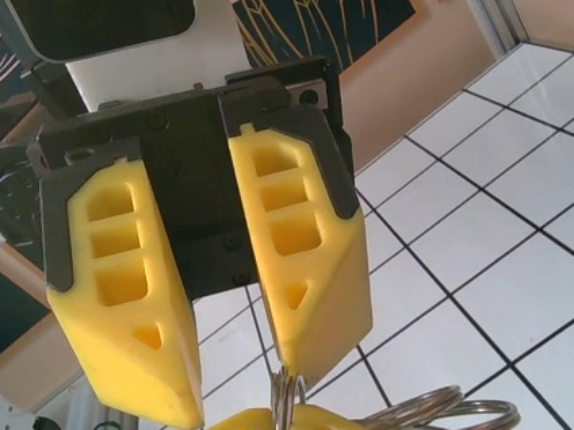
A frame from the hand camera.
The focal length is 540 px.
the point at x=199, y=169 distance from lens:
6.3 inches
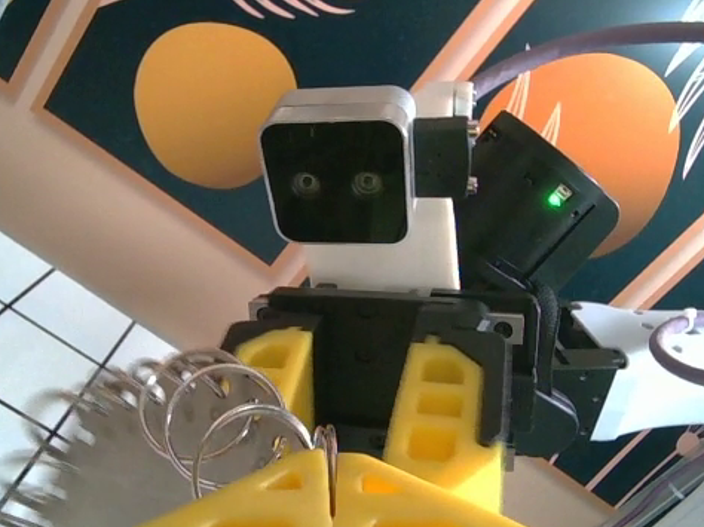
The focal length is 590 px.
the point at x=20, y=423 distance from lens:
17.0 inches
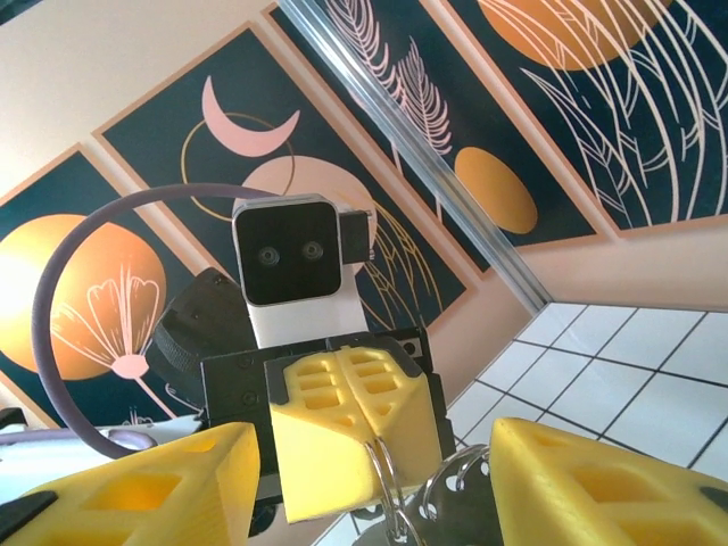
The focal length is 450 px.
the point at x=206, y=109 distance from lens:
29.7 inches
